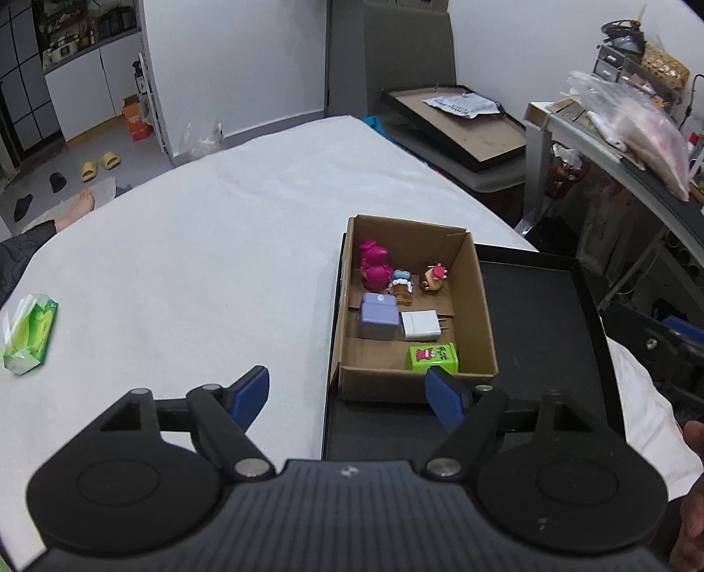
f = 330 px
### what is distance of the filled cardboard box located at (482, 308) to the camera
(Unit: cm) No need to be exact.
32 cm

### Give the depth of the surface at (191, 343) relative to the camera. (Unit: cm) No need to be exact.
38 cm

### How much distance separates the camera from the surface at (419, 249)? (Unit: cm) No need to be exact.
41 cm

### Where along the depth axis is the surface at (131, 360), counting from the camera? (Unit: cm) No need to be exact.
35 cm

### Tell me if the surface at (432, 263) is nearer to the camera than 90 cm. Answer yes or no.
Yes

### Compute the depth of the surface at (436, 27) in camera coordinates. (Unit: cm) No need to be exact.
76 cm

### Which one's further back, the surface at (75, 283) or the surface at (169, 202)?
The surface at (169, 202)

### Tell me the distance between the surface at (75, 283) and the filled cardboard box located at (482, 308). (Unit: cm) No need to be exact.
62 cm

